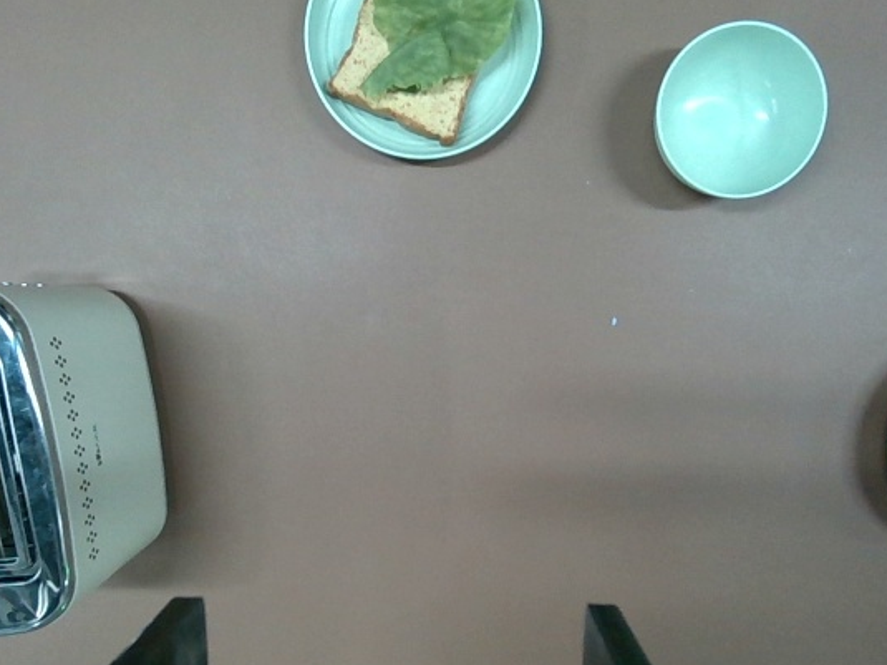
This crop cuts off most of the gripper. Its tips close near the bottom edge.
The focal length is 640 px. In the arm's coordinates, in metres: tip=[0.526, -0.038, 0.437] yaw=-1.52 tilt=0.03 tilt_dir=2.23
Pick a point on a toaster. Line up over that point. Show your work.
Toaster: at (35, 480)
Going straight down, the gripper lands at: (438, 412)
Error right in the image ≈ -0.273 m
Error up in the image ≈ -0.021 m
Image right, in the arm's axes = (cos(yaw), sin(yaw)) = (cos(-1.52), sin(-1.52)) = (0.051, -0.999)
Image up, in the arm's axes = (-sin(yaw), cos(yaw)) = (0.999, 0.051)
Move = error right · image right + error up · image up = -0.273 · (0.051, -0.999) + (-0.021) · (0.999, 0.051) = (-0.035, 0.272) m
Target = tip + move = (0.526, -0.038) + (-0.035, 0.272) = (0.491, 0.234) m
Length of the move = √((-0.035)² + 0.272²) = 0.274 m
Already lined up (within 0.02 m)? 0.274 ≥ 0.02, so no
